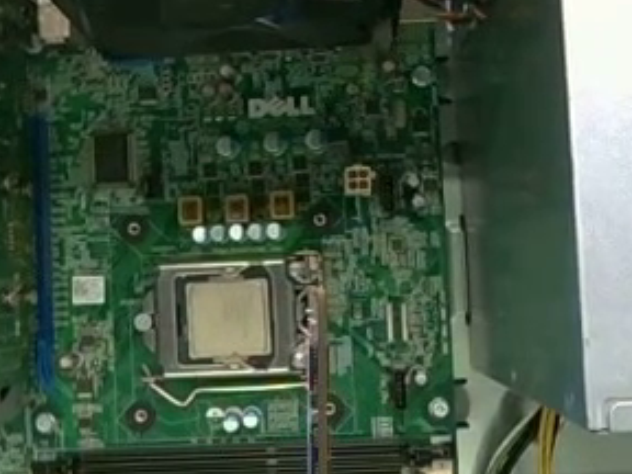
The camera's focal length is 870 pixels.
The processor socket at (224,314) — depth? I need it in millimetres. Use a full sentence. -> From where the picture was taken, the processor socket at (224,314) is about 343 mm away.
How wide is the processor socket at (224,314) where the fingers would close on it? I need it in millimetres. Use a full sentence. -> The physical width of the processor socket at (224,314) comes out to 56 mm.
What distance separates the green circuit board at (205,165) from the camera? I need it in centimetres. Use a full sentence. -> From where the picture was taken, the green circuit board at (205,165) is about 35.0 cm away.
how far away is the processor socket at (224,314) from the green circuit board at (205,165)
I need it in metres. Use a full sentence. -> The Euclidean distance from the green circuit board at (205,165) to the processor socket at (224,314) measures 0.060 m.
